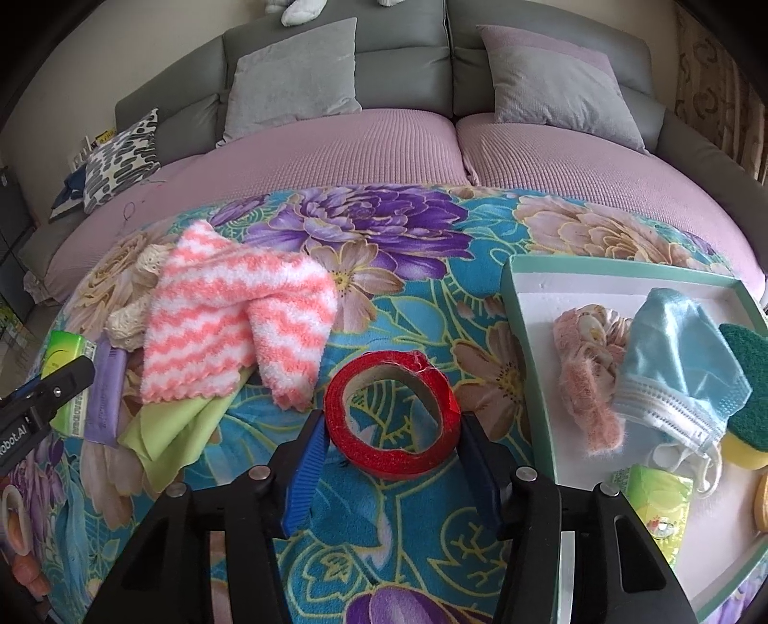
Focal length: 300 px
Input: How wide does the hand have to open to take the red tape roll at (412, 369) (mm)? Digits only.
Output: 51
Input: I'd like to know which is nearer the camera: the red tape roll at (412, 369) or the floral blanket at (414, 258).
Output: red tape roll
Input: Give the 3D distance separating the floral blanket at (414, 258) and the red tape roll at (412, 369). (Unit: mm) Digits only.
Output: 107
